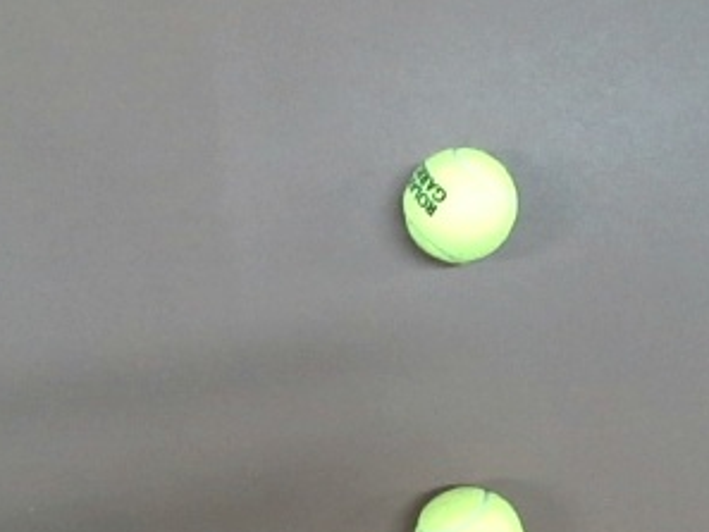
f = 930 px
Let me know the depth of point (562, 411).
~589 millimetres
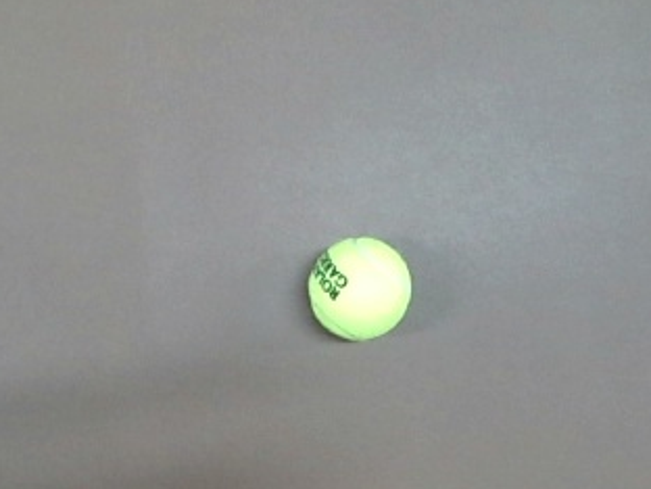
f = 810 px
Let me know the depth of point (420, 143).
~574 millimetres
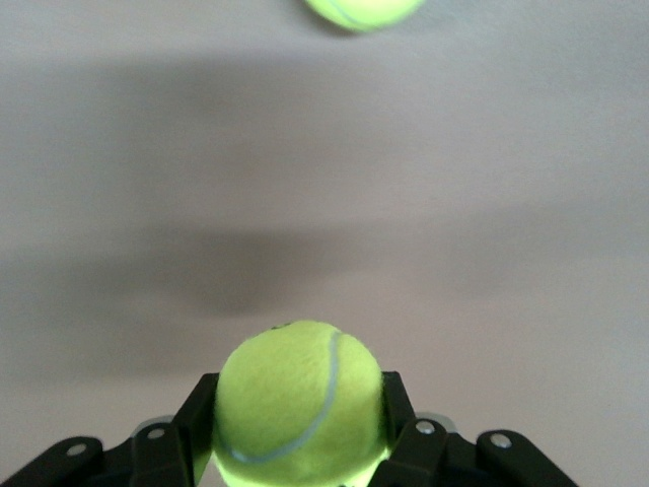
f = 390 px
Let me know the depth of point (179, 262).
~272 millimetres
